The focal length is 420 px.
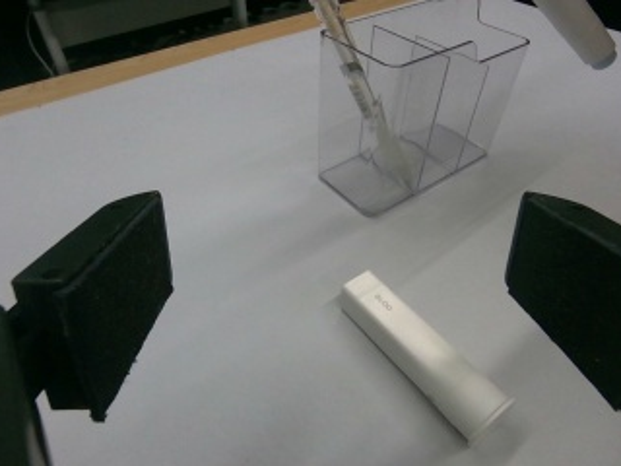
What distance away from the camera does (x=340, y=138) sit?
0.863 feet

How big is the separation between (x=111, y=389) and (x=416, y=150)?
22.3 centimetres

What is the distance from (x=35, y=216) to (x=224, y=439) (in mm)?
202

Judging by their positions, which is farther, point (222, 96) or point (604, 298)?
point (222, 96)

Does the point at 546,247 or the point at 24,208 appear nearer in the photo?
the point at 546,247

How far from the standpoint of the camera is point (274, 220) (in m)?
0.276

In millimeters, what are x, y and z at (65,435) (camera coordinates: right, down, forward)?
(-106, 88, 181)

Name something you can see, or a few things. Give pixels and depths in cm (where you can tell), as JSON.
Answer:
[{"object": "clear syringe-like pen", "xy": [361, 82]}, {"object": "cap", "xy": [425, 354], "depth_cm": 18.6}, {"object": "clear divided holder", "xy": [422, 107]}]

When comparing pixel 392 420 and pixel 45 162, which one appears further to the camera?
pixel 45 162

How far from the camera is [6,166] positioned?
31.7 centimetres

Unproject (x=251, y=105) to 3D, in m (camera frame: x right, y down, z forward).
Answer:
(-0.054, -0.115, 0.382)

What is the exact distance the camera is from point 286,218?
0.913 ft

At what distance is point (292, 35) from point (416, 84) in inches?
13.02

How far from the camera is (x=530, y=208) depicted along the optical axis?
8.7 cm

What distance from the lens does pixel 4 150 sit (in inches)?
13.07

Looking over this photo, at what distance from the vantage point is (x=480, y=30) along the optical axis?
0.948 feet

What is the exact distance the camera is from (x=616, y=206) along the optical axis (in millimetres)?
287

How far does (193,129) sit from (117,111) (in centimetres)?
7.9
